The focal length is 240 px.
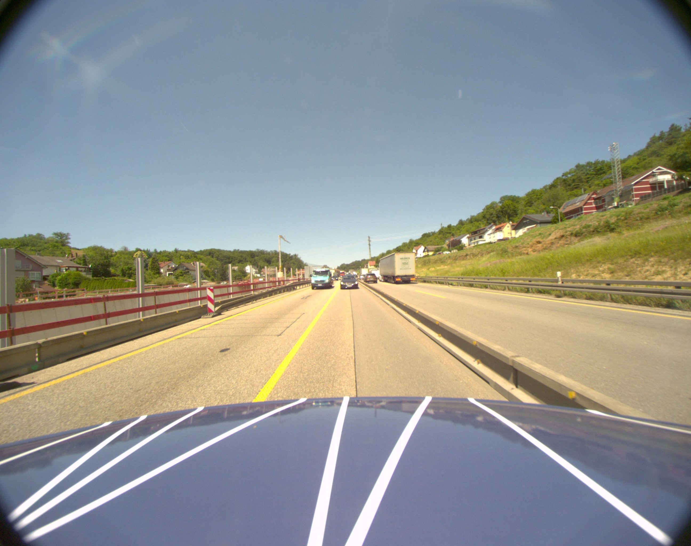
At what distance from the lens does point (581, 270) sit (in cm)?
1548

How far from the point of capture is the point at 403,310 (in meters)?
8.45

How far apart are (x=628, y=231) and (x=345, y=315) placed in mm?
40759

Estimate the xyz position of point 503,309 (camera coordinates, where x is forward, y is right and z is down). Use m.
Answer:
(9.71, 6.28, 1.34)

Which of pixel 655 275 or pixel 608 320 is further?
pixel 655 275

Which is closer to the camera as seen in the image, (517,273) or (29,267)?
(517,273)

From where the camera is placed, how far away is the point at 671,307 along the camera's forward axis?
298 inches

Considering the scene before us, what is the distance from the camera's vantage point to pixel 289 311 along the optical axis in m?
11.2

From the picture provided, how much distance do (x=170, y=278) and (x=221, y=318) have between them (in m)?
83.2

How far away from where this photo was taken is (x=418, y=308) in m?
10.9

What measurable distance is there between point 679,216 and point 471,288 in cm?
2692

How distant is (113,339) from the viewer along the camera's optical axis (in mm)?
5960

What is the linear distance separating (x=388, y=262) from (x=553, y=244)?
26.8 m

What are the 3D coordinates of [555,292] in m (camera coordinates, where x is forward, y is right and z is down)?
(12.04, 10.38, 0.84)

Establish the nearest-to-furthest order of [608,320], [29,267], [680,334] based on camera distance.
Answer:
[680,334], [608,320], [29,267]

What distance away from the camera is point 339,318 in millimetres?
8959

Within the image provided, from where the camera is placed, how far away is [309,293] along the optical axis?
2165cm

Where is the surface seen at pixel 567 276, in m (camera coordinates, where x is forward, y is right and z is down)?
(15.76, 14.33, 0.06)

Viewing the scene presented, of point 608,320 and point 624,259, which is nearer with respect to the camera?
point 608,320

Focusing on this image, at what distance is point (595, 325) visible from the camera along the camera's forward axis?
6.70 metres

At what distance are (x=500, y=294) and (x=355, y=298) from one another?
8.82 meters

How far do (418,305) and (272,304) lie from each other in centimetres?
826

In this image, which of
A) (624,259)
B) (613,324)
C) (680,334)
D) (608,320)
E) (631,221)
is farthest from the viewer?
(631,221)
